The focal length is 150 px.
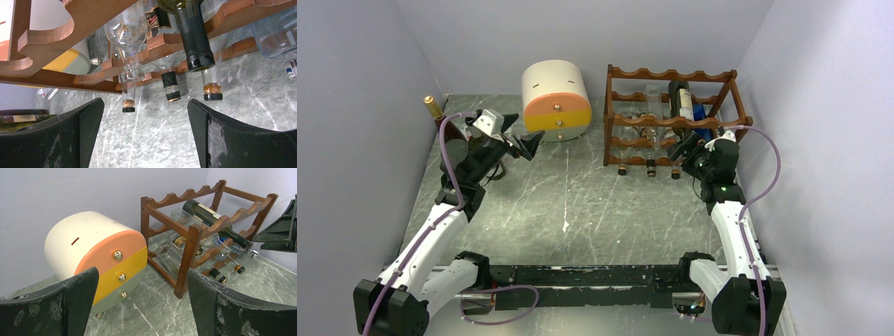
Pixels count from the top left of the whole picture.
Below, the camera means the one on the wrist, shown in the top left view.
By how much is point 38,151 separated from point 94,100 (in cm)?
7.0

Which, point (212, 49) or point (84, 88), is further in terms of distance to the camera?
point (84, 88)

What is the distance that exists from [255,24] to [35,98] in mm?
960

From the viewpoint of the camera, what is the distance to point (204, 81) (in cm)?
25.1

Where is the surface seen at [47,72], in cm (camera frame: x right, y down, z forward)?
(-17.7, -1.8, 25.7)

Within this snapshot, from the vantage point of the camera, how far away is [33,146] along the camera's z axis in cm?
6.3

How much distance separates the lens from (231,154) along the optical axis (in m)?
0.07

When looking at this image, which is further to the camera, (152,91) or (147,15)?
(152,91)

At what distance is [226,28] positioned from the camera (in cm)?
17.5

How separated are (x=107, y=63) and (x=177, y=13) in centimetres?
13.0

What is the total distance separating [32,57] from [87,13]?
105 millimetres

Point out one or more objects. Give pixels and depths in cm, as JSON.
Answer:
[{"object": "dark wine bottle", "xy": [196, 38], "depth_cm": 16.5}]

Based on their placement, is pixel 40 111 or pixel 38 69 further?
pixel 40 111

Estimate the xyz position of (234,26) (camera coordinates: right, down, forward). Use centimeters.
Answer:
(9.6, -6.5, 17.3)

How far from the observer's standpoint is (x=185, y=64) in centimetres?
29.3

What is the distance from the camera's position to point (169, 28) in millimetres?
303

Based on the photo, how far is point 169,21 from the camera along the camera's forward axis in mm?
306

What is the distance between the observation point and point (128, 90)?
349mm
